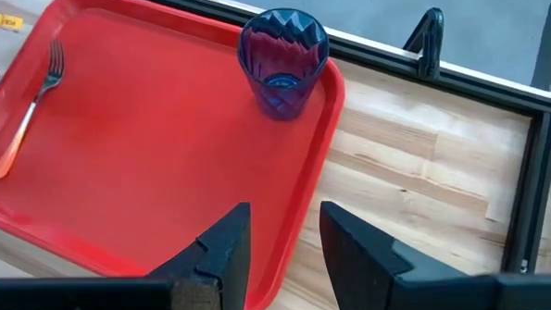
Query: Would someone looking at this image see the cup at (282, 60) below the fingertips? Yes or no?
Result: No
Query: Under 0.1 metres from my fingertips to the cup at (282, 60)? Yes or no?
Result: No
